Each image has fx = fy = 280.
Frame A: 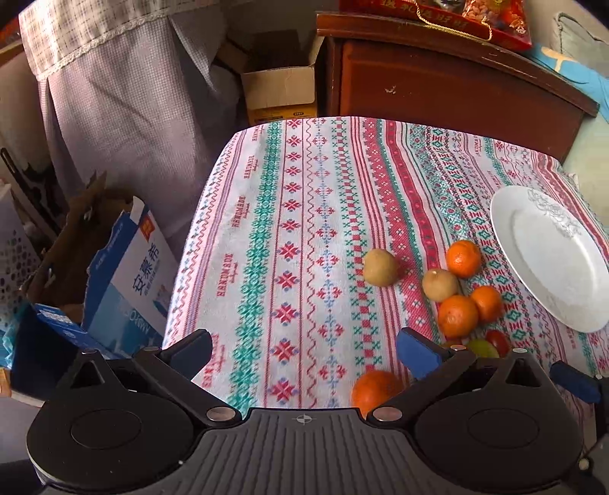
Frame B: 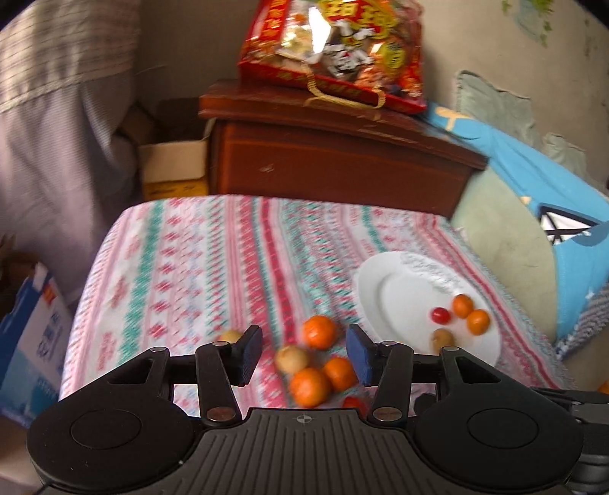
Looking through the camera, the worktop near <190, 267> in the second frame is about 11.8 inches away.
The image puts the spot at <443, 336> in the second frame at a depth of 10.3 inches.
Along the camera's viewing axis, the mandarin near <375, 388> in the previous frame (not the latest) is 5.8 inches out.
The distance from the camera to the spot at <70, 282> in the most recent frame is 15.8 inches.
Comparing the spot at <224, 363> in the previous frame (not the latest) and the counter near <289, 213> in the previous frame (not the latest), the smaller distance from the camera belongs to the spot at <224, 363> in the previous frame (not the latest).
